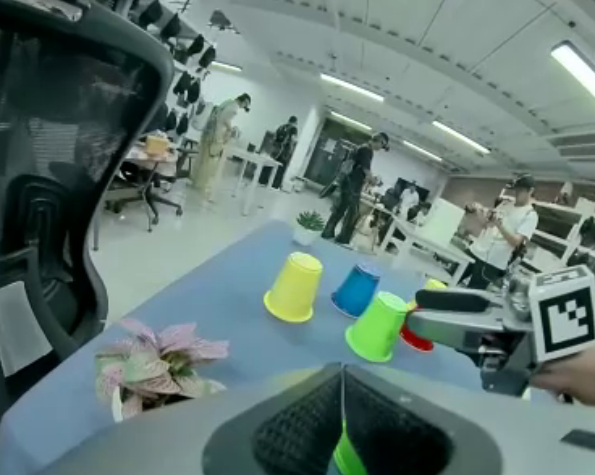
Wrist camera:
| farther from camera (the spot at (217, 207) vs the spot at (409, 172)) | The spot at (409, 172) |
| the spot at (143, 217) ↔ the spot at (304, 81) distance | 4.3 meters |
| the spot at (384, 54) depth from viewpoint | 3.0 meters |
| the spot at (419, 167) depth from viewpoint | 4.4 meters |
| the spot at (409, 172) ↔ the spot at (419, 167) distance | 0.2 meters |
